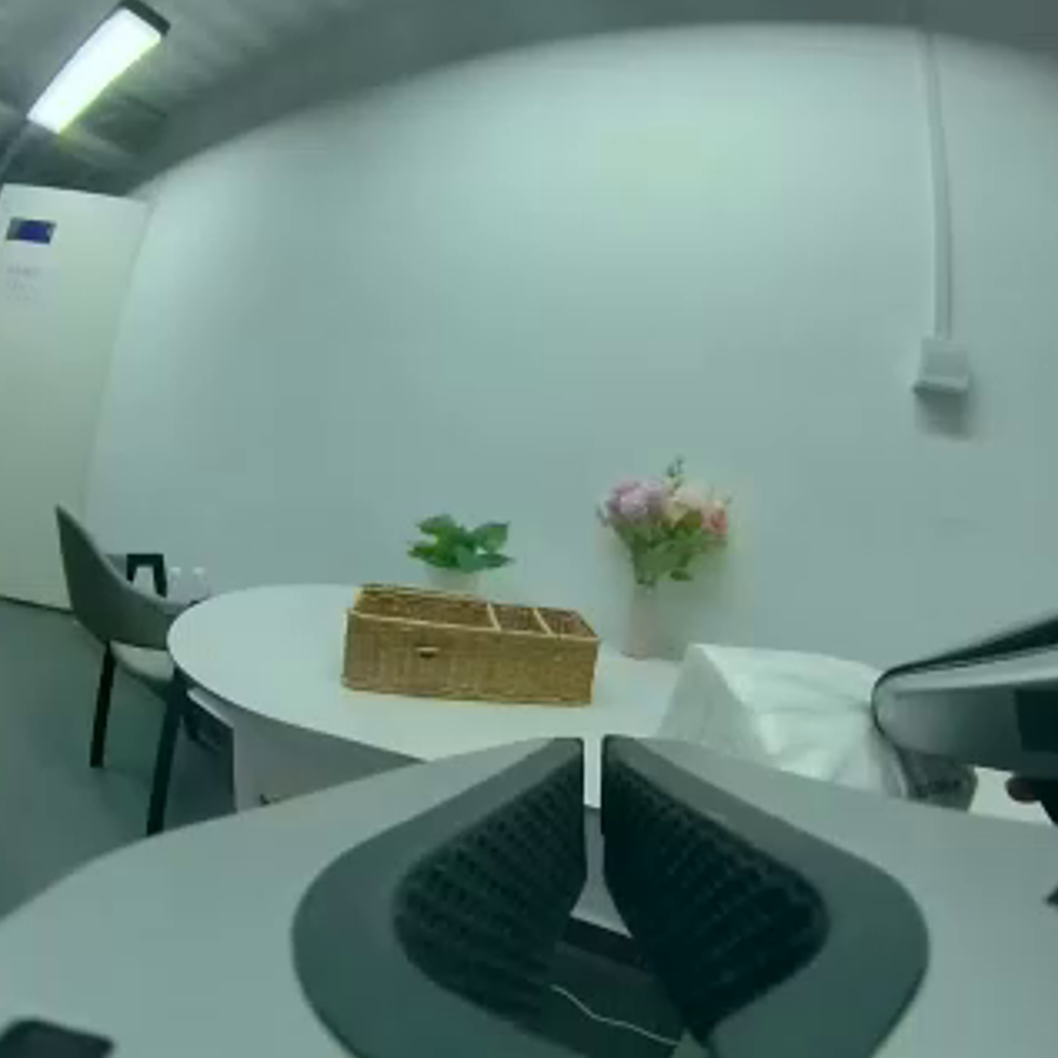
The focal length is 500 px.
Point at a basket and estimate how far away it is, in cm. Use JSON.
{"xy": [468, 645], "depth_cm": 57.3}
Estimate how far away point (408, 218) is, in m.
1.193
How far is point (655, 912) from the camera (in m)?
0.081
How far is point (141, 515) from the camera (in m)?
1.591
